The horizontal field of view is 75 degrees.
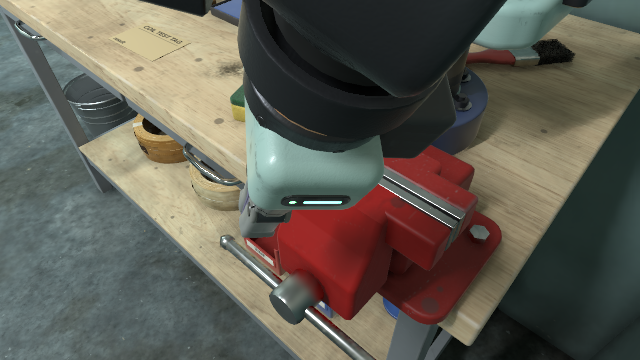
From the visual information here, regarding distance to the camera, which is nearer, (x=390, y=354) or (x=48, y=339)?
(x=390, y=354)

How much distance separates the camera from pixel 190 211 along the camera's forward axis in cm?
127.8

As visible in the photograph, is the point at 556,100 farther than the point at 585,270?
No

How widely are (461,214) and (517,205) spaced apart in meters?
0.206

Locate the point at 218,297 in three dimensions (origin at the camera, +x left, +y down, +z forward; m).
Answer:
(0.329, 0.380, 1.342)

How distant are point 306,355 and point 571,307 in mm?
718

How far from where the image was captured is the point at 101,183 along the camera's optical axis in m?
1.639

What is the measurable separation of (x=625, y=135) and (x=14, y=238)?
6.130ft

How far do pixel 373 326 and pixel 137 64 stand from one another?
77.5cm

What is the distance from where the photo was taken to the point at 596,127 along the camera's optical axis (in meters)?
0.511

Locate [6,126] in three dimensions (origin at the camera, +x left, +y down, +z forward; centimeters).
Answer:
(149.9, -25.6, 198.3)

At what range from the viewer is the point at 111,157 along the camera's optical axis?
1455 mm

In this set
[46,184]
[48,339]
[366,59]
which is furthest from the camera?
[46,184]

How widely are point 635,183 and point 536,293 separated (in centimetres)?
46.1

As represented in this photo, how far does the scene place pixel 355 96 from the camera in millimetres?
78

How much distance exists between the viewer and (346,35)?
0.197 ft

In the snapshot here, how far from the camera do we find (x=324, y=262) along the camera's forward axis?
28.4cm

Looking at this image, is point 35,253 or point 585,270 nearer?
point 585,270

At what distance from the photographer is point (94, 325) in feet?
4.190

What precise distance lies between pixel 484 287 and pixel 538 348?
3.538 ft

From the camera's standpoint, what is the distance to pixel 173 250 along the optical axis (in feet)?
4.832

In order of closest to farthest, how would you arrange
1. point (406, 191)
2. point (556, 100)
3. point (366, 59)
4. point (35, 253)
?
point (366, 59) → point (406, 191) → point (556, 100) → point (35, 253)

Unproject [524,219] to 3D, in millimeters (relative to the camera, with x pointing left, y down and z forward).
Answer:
(-202, 39, 409)
